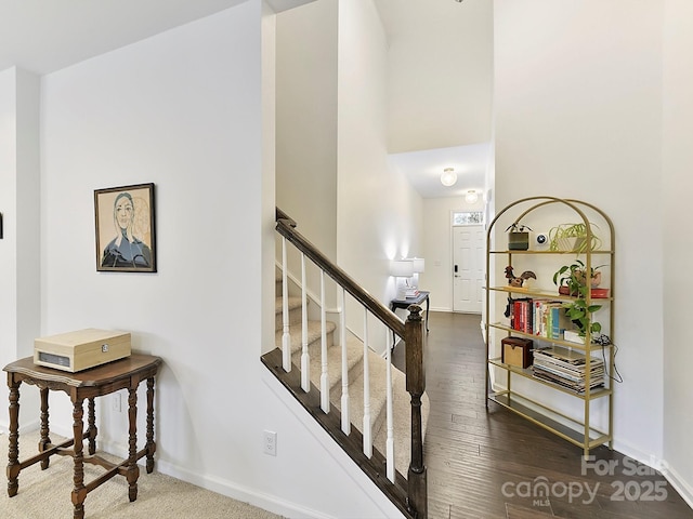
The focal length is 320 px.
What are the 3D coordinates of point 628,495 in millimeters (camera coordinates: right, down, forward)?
(1570, 1317, 1783)

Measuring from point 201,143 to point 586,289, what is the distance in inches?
101

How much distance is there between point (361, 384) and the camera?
2.24 meters

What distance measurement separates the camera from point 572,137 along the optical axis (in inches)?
95.3

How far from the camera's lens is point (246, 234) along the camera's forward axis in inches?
65.8

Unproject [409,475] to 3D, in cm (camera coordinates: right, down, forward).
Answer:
(27, 94, 139)

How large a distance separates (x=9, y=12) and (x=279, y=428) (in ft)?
8.58

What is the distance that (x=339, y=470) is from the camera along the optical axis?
1.49 m

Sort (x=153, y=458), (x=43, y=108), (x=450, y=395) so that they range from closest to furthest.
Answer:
1. (x=153, y=458)
2. (x=43, y=108)
3. (x=450, y=395)

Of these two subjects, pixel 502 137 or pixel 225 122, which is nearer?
pixel 225 122

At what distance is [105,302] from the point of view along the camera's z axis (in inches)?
81.4

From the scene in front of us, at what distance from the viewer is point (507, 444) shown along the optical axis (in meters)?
2.22

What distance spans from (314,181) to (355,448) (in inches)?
77.6

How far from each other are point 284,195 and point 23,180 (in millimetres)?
1807

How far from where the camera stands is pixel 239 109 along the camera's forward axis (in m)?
1.68

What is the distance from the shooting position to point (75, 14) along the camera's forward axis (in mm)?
1718

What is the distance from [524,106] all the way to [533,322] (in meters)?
1.78

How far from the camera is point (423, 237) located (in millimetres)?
7383

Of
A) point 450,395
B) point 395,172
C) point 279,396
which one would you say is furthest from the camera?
point 395,172

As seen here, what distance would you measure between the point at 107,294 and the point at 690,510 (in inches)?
139

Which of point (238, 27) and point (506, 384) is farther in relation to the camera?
point (506, 384)

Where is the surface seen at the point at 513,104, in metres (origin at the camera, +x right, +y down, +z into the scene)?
(1.43, -1.33, 2.73)

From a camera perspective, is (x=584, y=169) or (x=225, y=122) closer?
(x=225, y=122)
